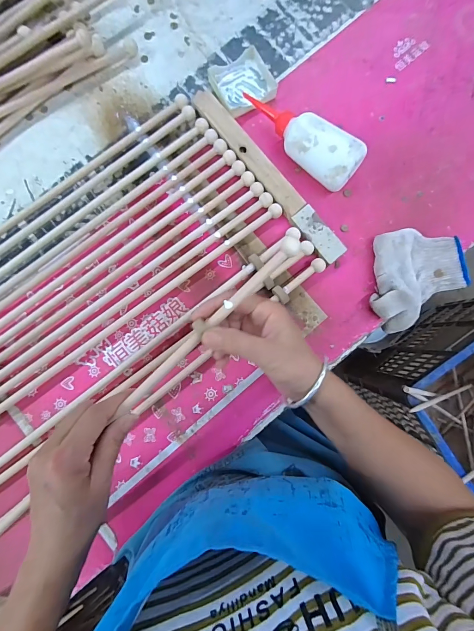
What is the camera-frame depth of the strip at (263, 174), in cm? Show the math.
Opposite edges: (196, 93), (338, 258)
Physical size across the line of sight ≈ 29.8 cm
Apparent size = √((338 − 196)² + (258 − 93)²) = 218 px
Focal length ≈ 300 px
Depth = focal length × physical size / apparent size = 300 × 29.8 / 218 = 41.0 cm
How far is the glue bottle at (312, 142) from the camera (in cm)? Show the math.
Opposite edges: (244, 92), (348, 180)
Physical size across the line of sight ≈ 17.9 cm
Apparent size = √((348 − 244)² + (180 − 92)²) = 136 px
Depth = focal length × physical size / apparent size = 300 × 17.9 / 136 = 39.5 cm
